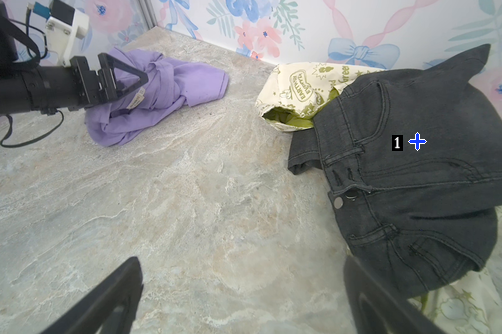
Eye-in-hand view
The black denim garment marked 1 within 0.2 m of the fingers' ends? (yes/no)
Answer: no
